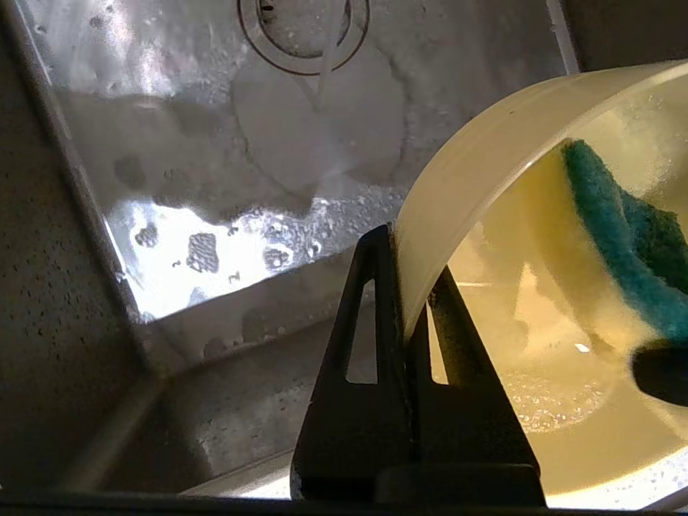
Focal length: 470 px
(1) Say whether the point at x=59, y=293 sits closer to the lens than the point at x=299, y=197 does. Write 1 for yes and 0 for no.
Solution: 1
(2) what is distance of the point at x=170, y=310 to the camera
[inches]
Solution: 16.4 in
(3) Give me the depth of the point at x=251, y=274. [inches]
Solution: 16.8 in
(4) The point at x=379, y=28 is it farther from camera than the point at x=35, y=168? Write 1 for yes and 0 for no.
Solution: 1
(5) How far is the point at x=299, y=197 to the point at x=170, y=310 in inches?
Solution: 6.1 in
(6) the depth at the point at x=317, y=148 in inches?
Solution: 17.1 in
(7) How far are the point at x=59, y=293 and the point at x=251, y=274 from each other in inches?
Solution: 6.1 in
